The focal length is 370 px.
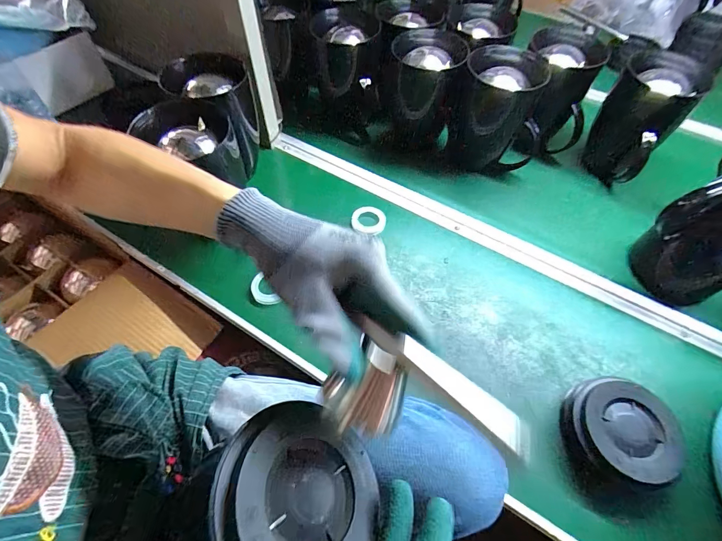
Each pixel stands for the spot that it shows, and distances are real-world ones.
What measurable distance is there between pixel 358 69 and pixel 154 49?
44.3cm

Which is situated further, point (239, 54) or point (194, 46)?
point (194, 46)

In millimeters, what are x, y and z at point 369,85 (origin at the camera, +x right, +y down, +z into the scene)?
(16, -366, 726)

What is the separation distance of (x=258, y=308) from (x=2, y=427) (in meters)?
0.346

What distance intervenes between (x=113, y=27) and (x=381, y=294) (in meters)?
0.966

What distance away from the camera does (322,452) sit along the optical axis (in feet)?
0.893

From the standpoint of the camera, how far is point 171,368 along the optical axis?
0.440m

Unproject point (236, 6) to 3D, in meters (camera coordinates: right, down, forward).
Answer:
(-0.186, -0.395, 0.547)

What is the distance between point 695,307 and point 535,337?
0.928 ft

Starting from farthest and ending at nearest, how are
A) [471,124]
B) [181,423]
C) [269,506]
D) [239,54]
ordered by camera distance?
[471,124] > [239,54] > [181,423] > [269,506]

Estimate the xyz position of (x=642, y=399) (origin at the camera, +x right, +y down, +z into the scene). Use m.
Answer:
(0.343, 0.157, 0.446)

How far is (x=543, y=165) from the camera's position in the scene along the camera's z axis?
0.717m

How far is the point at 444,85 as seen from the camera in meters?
0.646

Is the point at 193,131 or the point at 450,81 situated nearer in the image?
the point at 193,131

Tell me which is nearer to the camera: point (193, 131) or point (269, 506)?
point (269, 506)

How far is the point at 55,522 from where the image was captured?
0.243 meters

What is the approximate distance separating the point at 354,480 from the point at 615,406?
1.159 feet

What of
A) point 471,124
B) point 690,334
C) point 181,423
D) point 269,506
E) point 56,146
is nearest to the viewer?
point 269,506

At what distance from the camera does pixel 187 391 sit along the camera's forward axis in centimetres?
40.0

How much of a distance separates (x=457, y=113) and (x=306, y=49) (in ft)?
1.074

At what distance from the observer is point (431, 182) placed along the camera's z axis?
0.807 meters

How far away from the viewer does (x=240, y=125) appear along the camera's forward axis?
2.046 ft

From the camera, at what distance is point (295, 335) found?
0.549 meters
